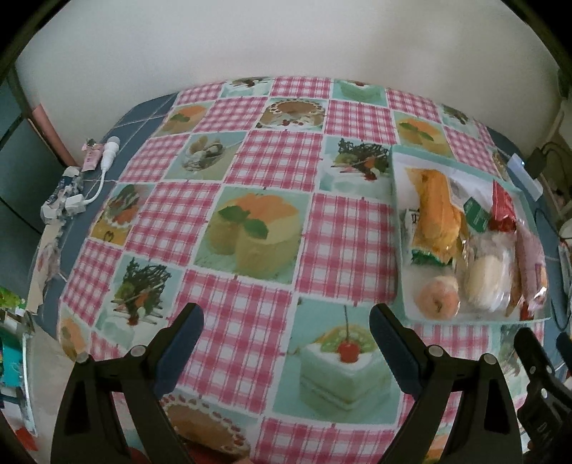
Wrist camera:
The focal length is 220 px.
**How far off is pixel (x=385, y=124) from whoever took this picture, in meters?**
0.320m

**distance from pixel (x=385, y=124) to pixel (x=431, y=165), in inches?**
4.8in

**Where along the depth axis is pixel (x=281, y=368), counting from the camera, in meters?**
0.175m

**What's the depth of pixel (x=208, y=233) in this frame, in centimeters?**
24.9cm

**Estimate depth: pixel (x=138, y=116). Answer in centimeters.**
46.4cm

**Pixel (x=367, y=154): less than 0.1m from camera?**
No

